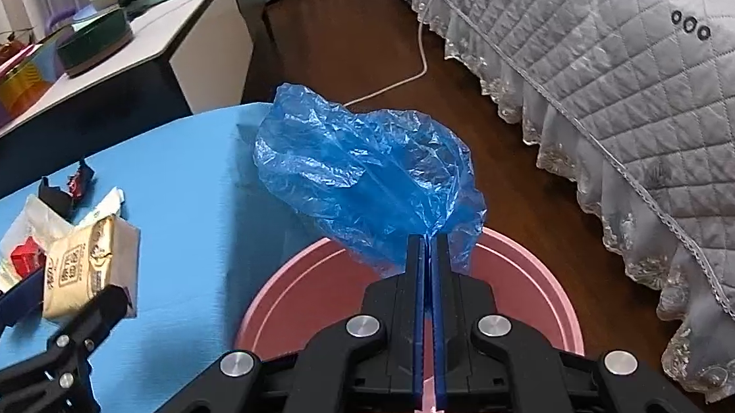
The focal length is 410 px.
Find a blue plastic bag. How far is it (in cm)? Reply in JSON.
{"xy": [380, 177], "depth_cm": 13.2}
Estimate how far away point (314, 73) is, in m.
1.26
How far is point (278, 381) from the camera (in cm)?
6.8
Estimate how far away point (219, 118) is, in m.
0.46
